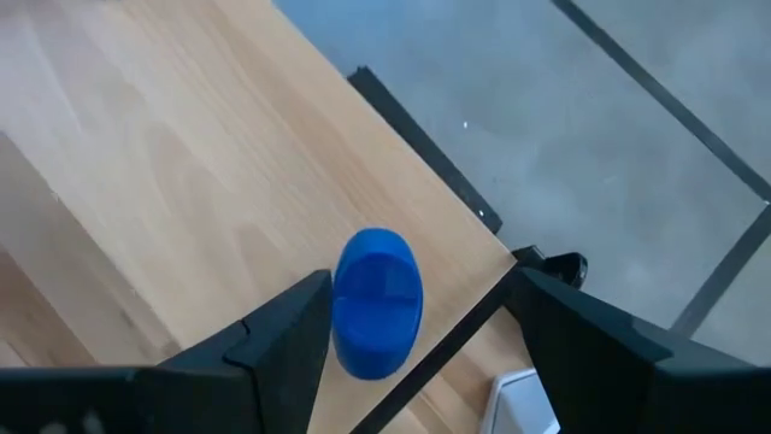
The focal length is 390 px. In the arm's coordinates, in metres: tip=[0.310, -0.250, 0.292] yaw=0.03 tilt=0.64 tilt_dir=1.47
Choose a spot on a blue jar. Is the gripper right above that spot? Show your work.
Blue jar: pixel (376, 303)
Spot straight below the gripper: (405, 299)
Gap right in the picture ≈ -0.013 m
Gap up in the picture ≈ -0.002 m
Picture right, in the arm's axes = (cos(yaw), sin(yaw)) = (cos(0.03), sin(0.03)) = (1.000, 0.030)
Picture up, in the arm's axes = (-sin(yaw), cos(yaw)) = (-0.030, 1.000)
Move = gap right * picture right + gap up * picture up = -0.013 * (1.000, 0.030) + (-0.002) * (-0.030, 1.000) = (-0.013, -0.002) m
Target = tip + move = (0.310, -0.250) + (-0.013, -0.002) = (0.297, -0.252) m
Distance to move = sqrt((-0.013)^2 + (-0.002)^2) = 0.013 m
Lined up (within 0.02 m)? 0.013 < 0.02, so yes
